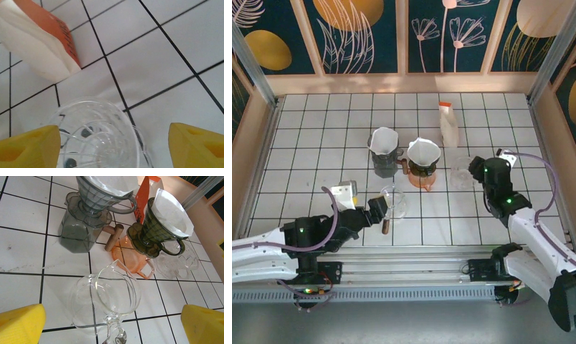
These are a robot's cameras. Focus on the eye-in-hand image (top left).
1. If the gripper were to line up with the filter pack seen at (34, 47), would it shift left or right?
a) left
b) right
a
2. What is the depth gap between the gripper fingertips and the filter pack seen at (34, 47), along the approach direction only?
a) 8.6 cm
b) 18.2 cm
b
